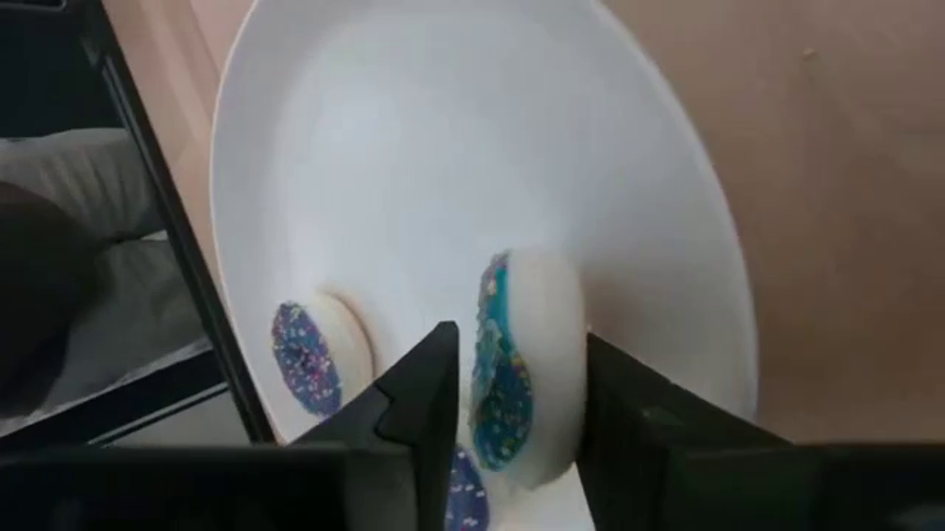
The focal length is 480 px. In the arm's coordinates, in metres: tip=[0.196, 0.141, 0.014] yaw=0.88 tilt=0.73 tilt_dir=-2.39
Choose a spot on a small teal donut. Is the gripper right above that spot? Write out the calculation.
Small teal donut: at (499, 419)
Going straight down, the gripper lands at: (517, 342)
Offset right in the image ≈ 0.011 m (measured in the arm's xy plane; from this camera angle, the point appears left of the landing spot)
Offset up in the image ≈ -0.005 m
Image right, in the arm's axes = (cos(yaw), sin(yaw)) = (cos(0.88), sin(0.88)) = (0.637, 0.771)
Image up, in the arm's axes = (-sin(yaw), cos(yaw)) = (-0.771, 0.637)
Move = offset right × image right + offset up × image up = 0.011 × (0.637, 0.771) + (-0.005) × (-0.771, 0.637) = (0.011, 0.005) m
Goal = tip + move = (0.196, 0.141) + (0.011, 0.005) = (0.207, 0.146) m
Distance to move = √(0.011² + 0.005²) = 0.012 m
Lined up (within 0.02 m)? 0.012 < 0.02, so yes
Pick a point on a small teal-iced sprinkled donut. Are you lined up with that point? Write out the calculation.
Small teal-iced sprinkled donut: at (529, 369)
Going straight down, the gripper lands at: (517, 342)
Offset right in the image ≈ 0.016 m
Offset up in the image ≈ 0.006 m (measured in the arm's xy plane; from this camera angle, the point appears below the landing spot)
Image right, in the arm's axes = (cos(yaw), sin(yaw)) = (cos(0.88), sin(0.88)) = (0.637, 0.771)
Image up, in the arm's axes = (-sin(yaw), cos(yaw)) = (-0.771, 0.637)
Move = offset right × image right + offset up × image up = 0.016 × (0.637, 0.771) + 0.006 × (-0.771, 0.637) = (0.006, 0.016) m
Goal = tip + move = (0.196, 0.141) + (0.006, 0.016) = (0.202, 0.157) m
Distance to move = √(0.006² + 0.016²) = 0.017 m
Lined up (within 0.02 m)? 0.017 < 0.02, so yes
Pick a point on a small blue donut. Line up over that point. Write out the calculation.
Small blue donut: at (300, 348)
Going straight down, the gripper lands at: (517, 342)
Offset right in the image ≈ -0.092 m
Offset up in the image ≈ -0.030 m
Image right, in the arm's axes = (cos(yaw), sin(yaw)) = (cos(0.88), sin(0.88)) = (0.637, 0.771)
Image up, in the arm's axes = (-sin(yaw), cos(yaw)) = (-0.771, 0.637)
Move = offset right × image right + offset up × image up = -0.092 × (0.637, 0.771) + (-0.030) × (-0.771, 0.637) = (-0.035, -0.090) m
Goal = tip + move = (0.196, 0.141) + (-0.035, -0.090) = (0.161, 0.051) m
Distance to move = √((-0.035)² + (-0.090)²) = 0.097 m
Lined up already (within 0.02 m)? 0.097 ≥ 0.02, so no
